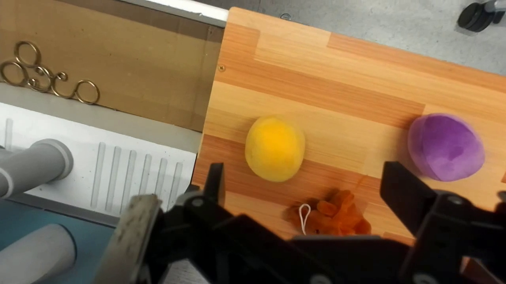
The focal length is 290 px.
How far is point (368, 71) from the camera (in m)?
0.307
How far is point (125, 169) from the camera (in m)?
0.346
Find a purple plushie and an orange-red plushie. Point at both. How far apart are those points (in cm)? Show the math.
Purple plushie: pixel (445, 145), depth ≈ 25.9 cm
Orange-red plushie: pixel (336, 219), depth ≈ 30.3 cm
Gap in the image plane ≈ 11.5 cm
Depth gap = 30.3 - 25.9 = 4.4 cm
Total distance = √(gap in the image plane² + depth gap²) = √(11.5² + 4.4²) = 12.3 cm
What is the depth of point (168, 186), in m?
0.347
